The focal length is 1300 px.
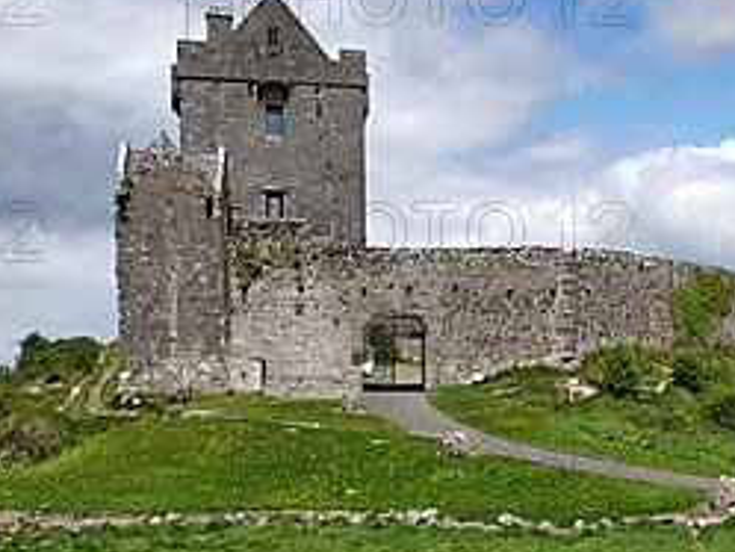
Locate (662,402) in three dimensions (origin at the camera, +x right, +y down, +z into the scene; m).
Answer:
(9.61, 4.12, 41.59)

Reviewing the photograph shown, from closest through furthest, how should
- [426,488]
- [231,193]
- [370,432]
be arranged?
1. [426,488]
2. [370,432]
3. [231,193]

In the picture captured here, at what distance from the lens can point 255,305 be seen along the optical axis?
46595 millimetres

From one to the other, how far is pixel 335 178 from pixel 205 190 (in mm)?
8841

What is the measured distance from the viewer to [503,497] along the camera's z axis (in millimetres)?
28301

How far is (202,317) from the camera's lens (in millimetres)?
45019

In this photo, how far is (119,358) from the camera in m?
47.2

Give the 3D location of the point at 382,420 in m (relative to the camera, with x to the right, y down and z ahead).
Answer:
(0.45, 4.41, 39.61)

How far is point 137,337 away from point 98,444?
904 centimetres

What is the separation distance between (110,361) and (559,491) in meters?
26.8

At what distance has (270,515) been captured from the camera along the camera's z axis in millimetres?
27879

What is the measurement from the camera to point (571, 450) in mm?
34759

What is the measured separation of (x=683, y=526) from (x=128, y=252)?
24818 millimetres

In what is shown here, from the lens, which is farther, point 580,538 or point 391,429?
point 391,429

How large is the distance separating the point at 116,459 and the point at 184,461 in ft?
6.82

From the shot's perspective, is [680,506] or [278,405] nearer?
[680,506]

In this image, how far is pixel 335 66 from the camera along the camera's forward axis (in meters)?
52.9

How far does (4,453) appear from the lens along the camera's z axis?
37.6 meters

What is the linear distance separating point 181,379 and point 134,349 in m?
1.82

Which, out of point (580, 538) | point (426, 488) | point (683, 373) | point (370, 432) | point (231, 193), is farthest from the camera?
point (231, 193)

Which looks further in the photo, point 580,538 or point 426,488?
point 426,488

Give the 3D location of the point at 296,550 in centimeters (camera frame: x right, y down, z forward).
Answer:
(-136, 528, 2502)

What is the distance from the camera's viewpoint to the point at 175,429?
1413 inches
